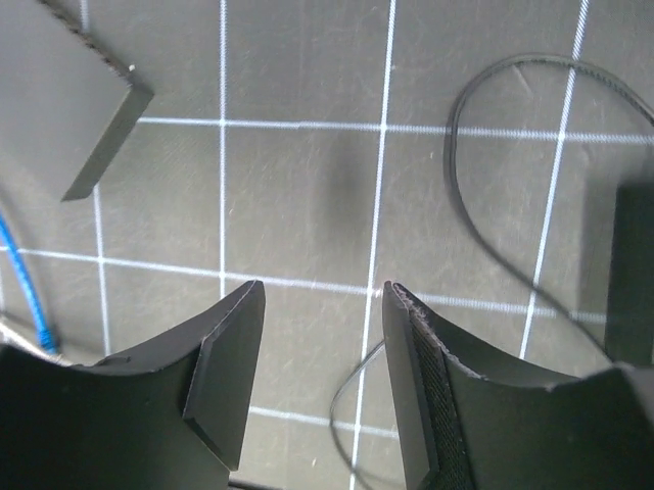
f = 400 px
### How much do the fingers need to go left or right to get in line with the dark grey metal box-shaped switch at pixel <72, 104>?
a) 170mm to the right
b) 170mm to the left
b

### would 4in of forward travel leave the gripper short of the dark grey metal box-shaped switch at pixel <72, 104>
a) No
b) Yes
b

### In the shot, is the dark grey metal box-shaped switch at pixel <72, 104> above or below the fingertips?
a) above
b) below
a

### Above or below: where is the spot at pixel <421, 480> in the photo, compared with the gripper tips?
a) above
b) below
b

